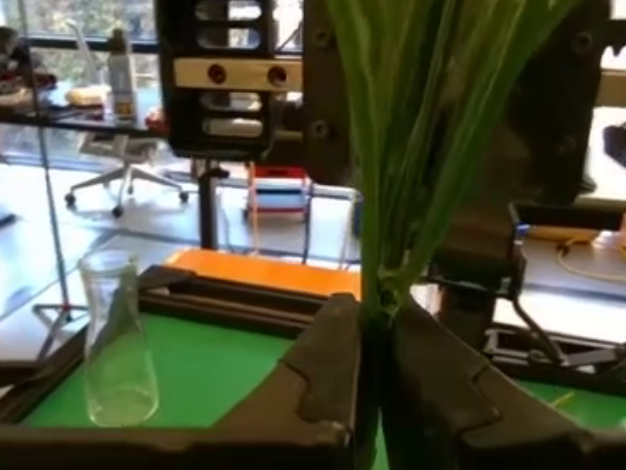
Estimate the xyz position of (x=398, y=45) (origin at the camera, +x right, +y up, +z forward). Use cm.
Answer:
(1.4, 3.0, 8.6)

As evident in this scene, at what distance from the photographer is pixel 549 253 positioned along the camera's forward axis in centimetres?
279.2

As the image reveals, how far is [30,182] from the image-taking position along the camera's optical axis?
3.582 m

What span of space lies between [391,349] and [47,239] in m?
3.112

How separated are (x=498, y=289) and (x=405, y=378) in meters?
0.475

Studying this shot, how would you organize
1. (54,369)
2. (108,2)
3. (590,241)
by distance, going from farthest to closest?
1. (108,2)
2. (590,241)
3. (54,369)

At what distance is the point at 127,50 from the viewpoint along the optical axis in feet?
6.180

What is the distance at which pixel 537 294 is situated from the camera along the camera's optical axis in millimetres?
2392

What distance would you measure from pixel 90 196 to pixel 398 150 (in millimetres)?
3591

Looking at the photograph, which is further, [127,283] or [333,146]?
[127,283]

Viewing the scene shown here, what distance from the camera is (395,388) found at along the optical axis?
8.2 centimetres

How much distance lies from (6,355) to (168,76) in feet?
7.010

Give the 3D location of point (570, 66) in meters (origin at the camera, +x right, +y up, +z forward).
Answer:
(0.061, 0.040, 0.129)

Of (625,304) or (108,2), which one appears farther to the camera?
(108,2)

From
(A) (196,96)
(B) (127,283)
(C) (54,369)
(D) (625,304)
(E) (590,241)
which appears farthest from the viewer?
(E) (590,241)

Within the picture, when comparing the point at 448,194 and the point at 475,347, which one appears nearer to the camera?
the point at 448,194

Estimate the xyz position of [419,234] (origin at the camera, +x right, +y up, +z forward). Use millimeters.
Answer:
(18, 0, 94)

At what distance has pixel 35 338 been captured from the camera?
2080 mm

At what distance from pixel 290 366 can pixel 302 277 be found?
2.088ft

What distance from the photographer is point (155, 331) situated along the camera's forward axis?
60.4 centimetres

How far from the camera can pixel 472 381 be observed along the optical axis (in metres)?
0.068

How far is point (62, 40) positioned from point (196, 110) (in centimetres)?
379.2

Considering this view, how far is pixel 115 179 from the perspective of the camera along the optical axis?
134.75 inches
